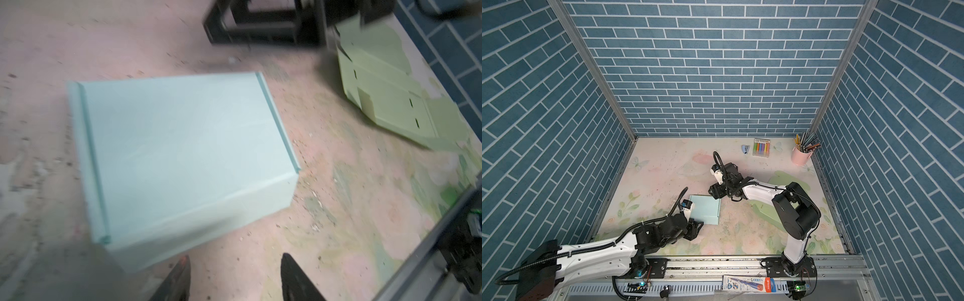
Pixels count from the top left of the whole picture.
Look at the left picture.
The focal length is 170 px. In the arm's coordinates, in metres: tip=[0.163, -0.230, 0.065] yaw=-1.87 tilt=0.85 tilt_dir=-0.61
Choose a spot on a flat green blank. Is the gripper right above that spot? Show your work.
Flat green blank: pixel (386, 103)
Spot straight below the gripper: (210, 250)
Gap right in the image ≈ 0.310 m
Gap up in the image ≈ 0.213 m
Image right, in the arm's axes = (cos(yaw), sin(yaw)) = (cos(-1.87), sin(-1.87)) = (-0.295, -0.956)
Image up, in the arm's axes = (-sin(yaw), cos(yaw)) = (0.956, -0.295)
Move = gap right * image right + gap up * image up = 0.310 * (-0.295, -0.956) + 0.213 * (0.956, -0.295) = (0.112, -0.359) m
Goal = tip + move = (0.163, -0.230) + (0.112, -0.359) = (0.275, -0.589) m
Distance to move = sqrt(0.112^2 + (-0.359)^2) = 0.376 m
Lined up (within 0.02 m)? 0.376 >= 0.02, so no
